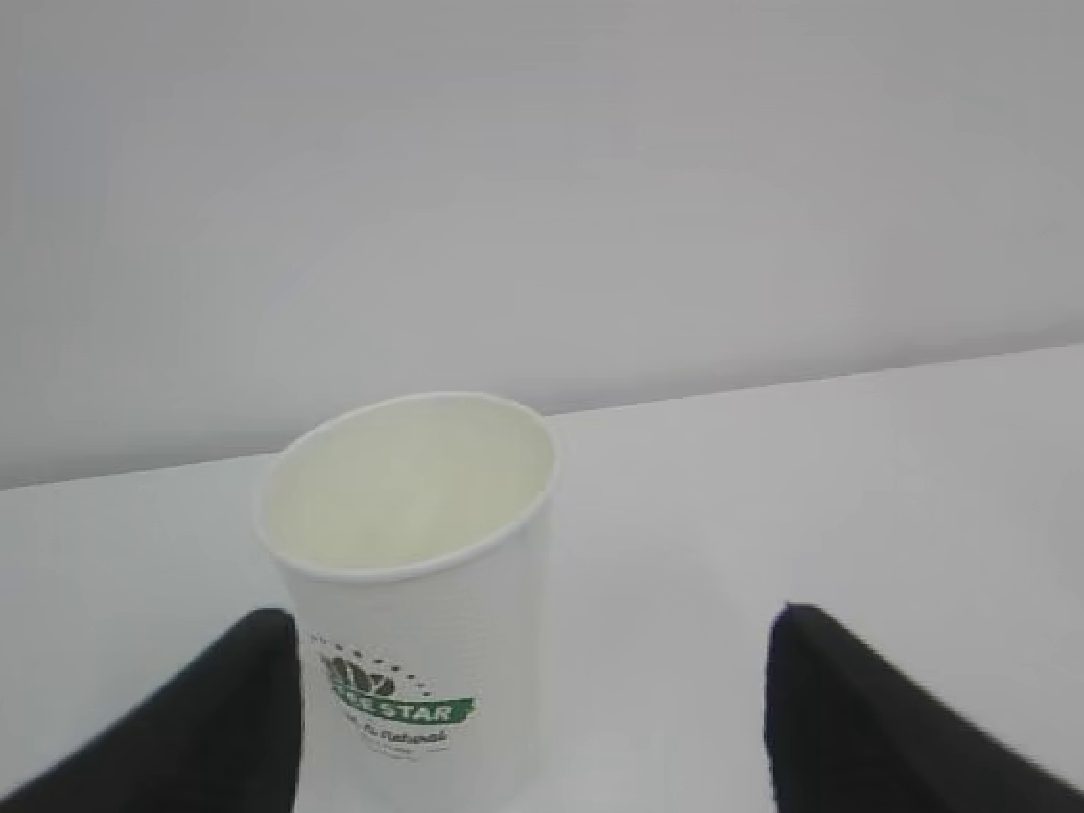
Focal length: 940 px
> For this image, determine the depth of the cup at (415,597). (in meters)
I'd say 0.233 metres.
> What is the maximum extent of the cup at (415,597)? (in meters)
About 0.134 metres, I think.
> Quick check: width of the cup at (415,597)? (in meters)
That'd be about 0.070 metres.
